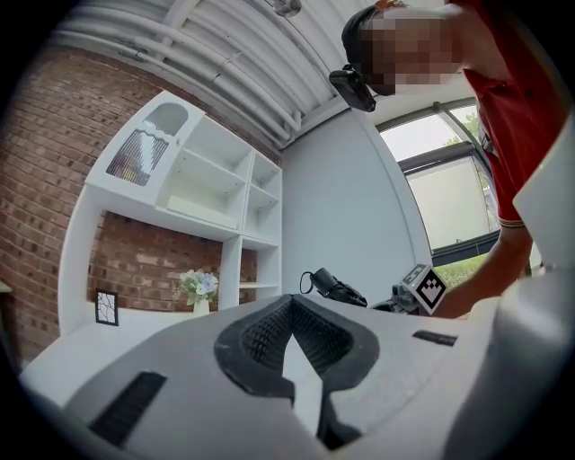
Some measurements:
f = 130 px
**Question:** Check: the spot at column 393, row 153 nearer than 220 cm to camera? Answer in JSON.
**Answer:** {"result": true}

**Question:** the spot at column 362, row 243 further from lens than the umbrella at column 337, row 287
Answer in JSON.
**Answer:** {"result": true}

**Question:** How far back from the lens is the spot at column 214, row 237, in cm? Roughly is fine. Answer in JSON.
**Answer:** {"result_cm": 74}

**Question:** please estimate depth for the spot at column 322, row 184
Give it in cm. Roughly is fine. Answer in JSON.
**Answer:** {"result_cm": 121}

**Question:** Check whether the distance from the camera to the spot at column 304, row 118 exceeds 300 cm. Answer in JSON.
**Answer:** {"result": false}

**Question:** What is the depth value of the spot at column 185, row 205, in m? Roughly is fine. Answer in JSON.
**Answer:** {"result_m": 0.48}

